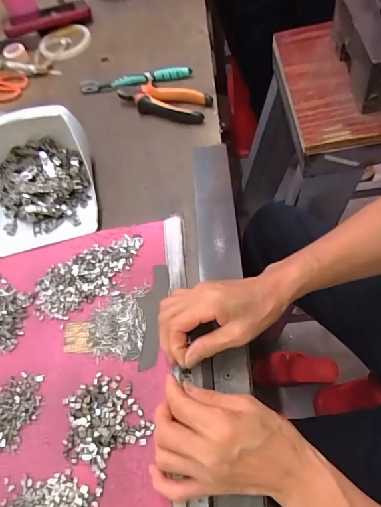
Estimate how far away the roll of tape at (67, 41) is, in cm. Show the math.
Edge pixels: (38, 52), (91, 35)
Physical span parallel to the image plane ~ 10.6 cm
Span in the image = sqrt((91 - 38)**2 + (52 - 35)**2) = 56 px
Focal length ~ 370 px
Distance from the camera = focal length * physical span / span in the image = 370 * 10.6 / 56 = 70.0 cm
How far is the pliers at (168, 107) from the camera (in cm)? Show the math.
Edge pixels: (117, 92), (213, 106)
Physical span parallel to the image plane ~ 15.1 cm
Span in the image = sqrt((213 - 117)**2 + (106 - 92)**2) = 97 px
Distance from the camera = focal length * physical span / span in the image = 370 * 15.1 / 97 = 57.6 cm
